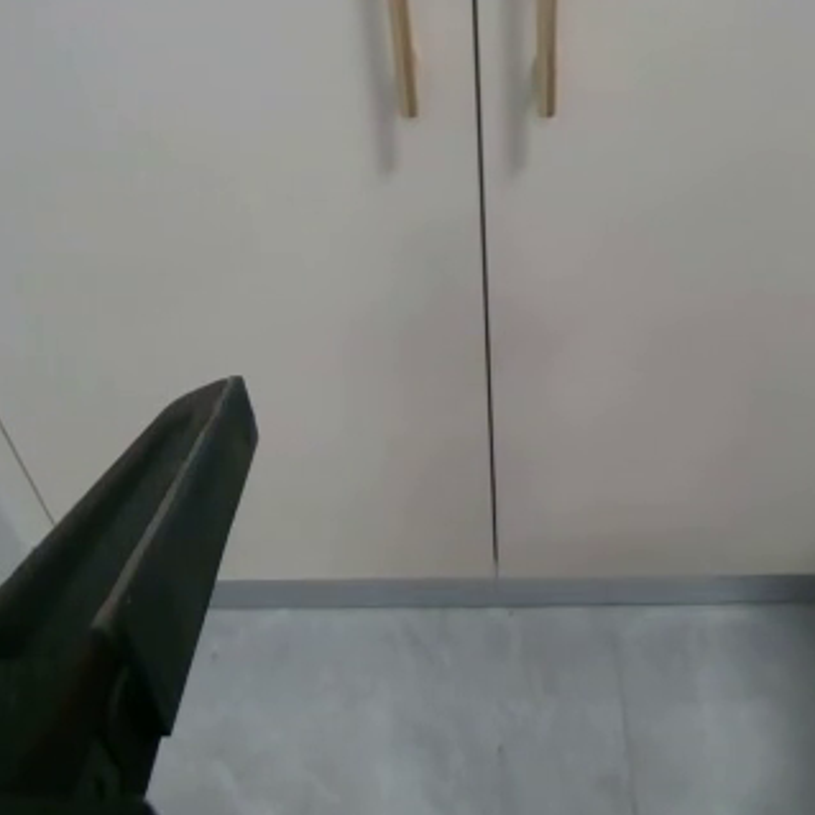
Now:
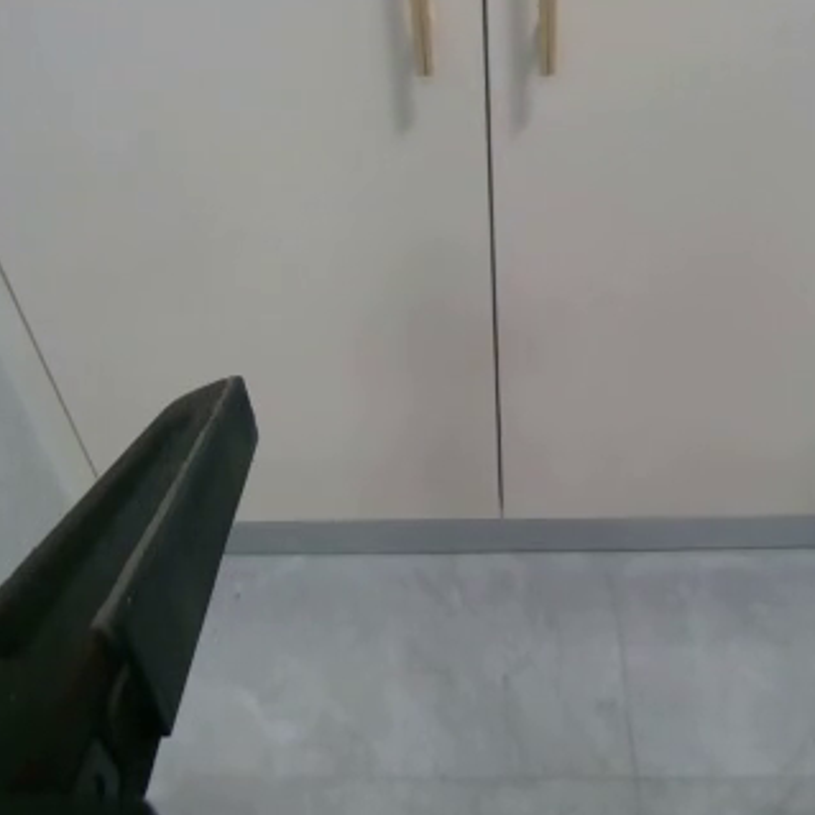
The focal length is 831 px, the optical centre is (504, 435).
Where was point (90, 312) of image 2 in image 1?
[45, 368]
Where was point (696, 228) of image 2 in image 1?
[710, 280]
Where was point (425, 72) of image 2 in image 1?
[410, 110]
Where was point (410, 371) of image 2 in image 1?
[396, 428]
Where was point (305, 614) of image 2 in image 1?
[286, 676]
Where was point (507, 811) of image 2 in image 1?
out of view
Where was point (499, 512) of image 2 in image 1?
[493, 566]
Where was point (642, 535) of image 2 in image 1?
[646, 589]
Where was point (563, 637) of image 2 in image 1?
[562, 703]
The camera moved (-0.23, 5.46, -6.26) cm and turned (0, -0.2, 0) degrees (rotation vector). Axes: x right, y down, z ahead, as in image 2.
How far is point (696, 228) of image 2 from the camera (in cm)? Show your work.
Same point in image 1: (710, 280)
Lens distortion: small
Without the rotation = (710, 280) rotated by (0, 0.2, 0) degrees = (713, 280)
Parallax in y = 280 - 228 = 52 px
Pixels from centre = 280 - 435 = -155 px
Depth = (focal length * move down - pixels from centre * move ahead) / parallax = (831 * 5.46 - (-155) * (-6.26)) / 52 = (4537.26 - 970.3) / 52 = 3566.96 / 52 = 68.6 cm
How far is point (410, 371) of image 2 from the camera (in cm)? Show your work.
Same point in image 1: (396, 428)
Lens distortion: small
Without the rotation = (396, 428) rotated by (0, 0.2, 0) degrees = (399, 428)
Parallax in y = 428 - 371 = 57 px
Pixels from centre = 428 - 435 = -7 px
Depth = (focal length * move down - pixels from centre * move ahead) / parallax = (831 * 5.46 - (-7) * (-6.26)) / 57 = (4537.26 - 43.82) / 57 = 4493.44 / 57 = 78.8 cm
